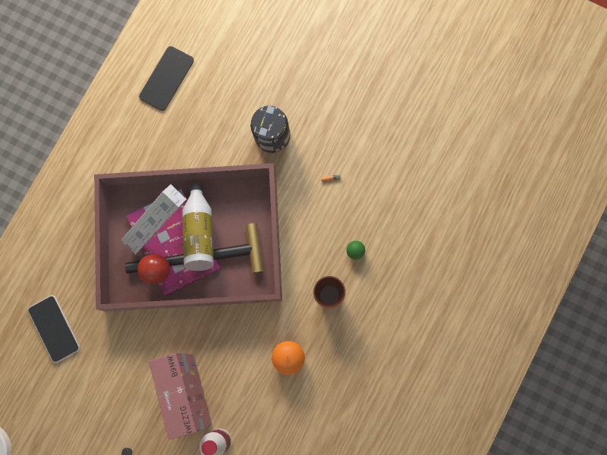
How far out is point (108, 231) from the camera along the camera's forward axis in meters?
1.866

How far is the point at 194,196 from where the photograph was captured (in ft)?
5.956

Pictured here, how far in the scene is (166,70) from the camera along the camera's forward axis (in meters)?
1.922

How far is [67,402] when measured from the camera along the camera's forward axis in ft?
5.944

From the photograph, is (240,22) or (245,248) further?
(240,22)

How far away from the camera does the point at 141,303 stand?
69.53 inches

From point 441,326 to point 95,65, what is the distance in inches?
67.00

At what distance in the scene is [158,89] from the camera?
191.5 centimetres

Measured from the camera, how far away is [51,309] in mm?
1839

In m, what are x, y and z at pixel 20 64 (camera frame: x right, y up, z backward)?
(-1.004, 0.578, -2.905)

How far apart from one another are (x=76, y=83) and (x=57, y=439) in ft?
4.862

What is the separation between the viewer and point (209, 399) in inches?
70.90

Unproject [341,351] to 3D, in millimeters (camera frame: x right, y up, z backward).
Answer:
(83, -274, -1807)

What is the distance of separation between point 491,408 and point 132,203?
923 mm

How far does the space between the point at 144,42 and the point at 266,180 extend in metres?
0.451

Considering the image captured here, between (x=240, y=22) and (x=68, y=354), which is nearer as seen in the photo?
(x=68, y=354)
